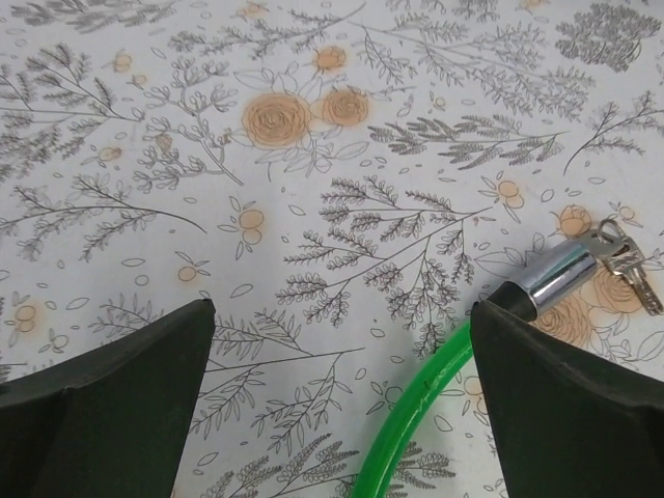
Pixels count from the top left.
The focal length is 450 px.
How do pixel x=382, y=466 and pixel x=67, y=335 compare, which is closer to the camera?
pixel x=382, y=466
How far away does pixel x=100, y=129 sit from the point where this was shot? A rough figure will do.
0.26 meters
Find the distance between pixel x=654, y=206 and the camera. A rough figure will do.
0.23 meters
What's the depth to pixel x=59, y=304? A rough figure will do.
0.22 meters
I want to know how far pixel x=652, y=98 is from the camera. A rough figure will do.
0.26 meters
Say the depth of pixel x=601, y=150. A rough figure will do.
0.25 meters
